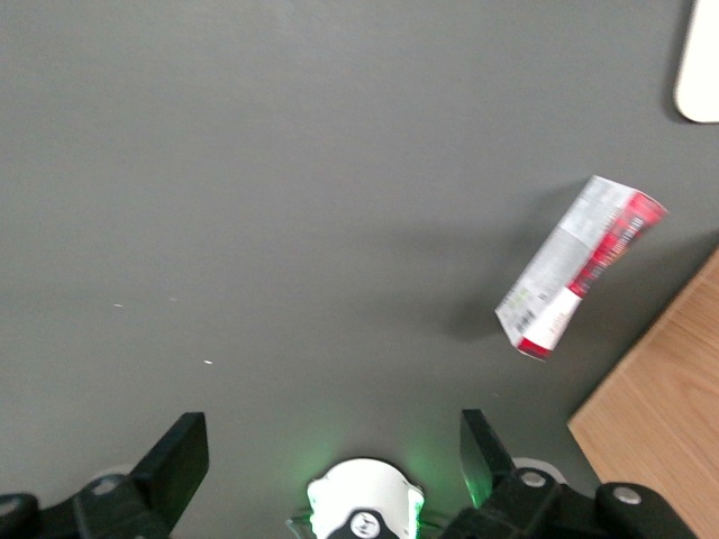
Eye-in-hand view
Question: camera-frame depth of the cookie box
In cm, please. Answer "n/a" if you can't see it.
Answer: About 47.5cm.

